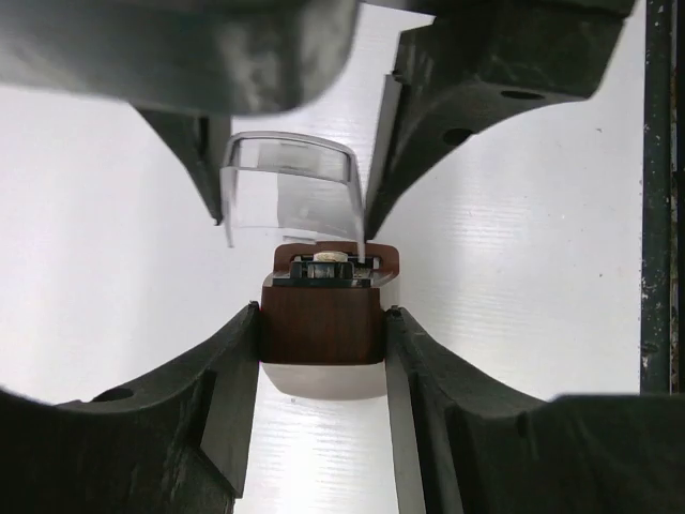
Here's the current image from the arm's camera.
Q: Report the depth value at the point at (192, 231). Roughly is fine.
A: Around 13 in.
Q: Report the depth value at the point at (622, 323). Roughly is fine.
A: Around 13 in.
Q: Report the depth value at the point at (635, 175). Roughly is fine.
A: Around 13 in.
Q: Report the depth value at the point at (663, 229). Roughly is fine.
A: Around 13 in.
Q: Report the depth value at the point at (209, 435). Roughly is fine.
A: Around 3 in.
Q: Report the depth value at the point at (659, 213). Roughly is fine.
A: Around 13 in.
